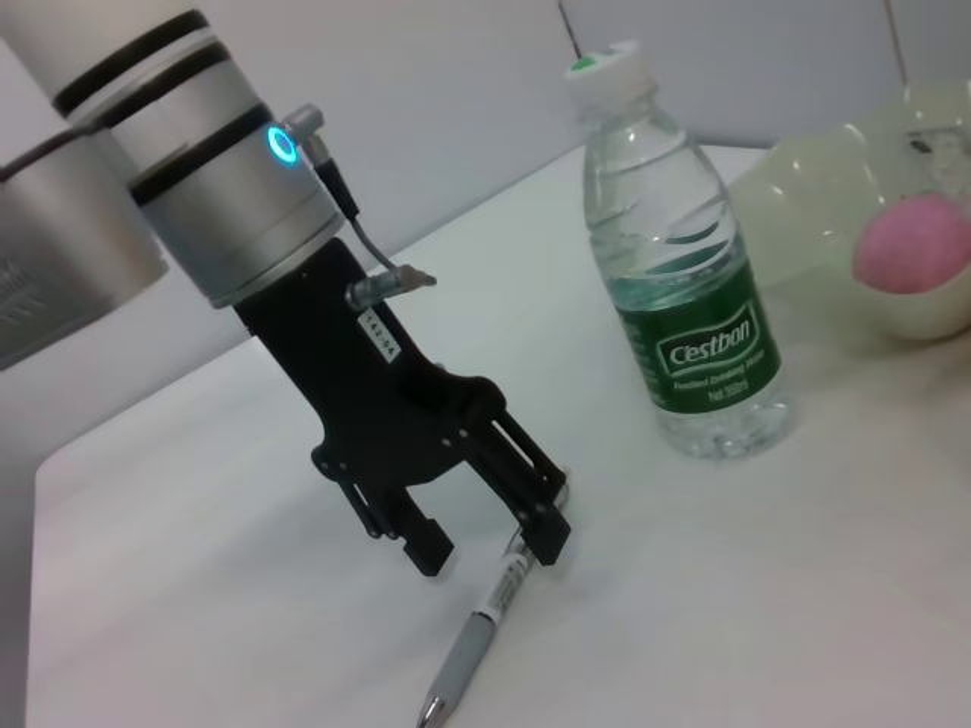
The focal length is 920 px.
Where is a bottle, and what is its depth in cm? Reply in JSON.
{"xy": [691, 319], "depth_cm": 36.4}
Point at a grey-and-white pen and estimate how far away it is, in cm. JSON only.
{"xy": [477, 639], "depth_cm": 35.9}
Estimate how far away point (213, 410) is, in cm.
71.6
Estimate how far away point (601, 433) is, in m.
0.46
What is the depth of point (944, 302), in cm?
36.7
